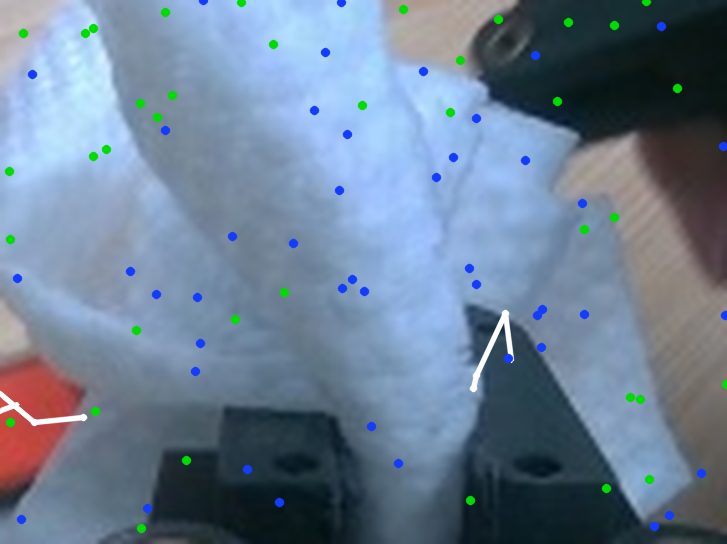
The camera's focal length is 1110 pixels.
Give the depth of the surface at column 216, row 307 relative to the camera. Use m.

Around 0.084 metres.

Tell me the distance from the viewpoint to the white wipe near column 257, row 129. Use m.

Close to 0.072 metres.

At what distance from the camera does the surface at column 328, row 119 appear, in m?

Estimated at 0.073 metres.

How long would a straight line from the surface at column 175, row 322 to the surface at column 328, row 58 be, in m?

About 0.025 metres apart.

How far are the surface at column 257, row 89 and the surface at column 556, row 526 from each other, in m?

Around 0.035 metres.

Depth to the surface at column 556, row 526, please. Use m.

I'd say 0.074 metres.

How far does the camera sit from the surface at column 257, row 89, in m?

About 0.071 metres from the camera.

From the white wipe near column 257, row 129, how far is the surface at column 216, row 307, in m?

Around 0.018 metres, point to point.

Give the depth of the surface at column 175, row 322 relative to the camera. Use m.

0.086 metres, roughly.

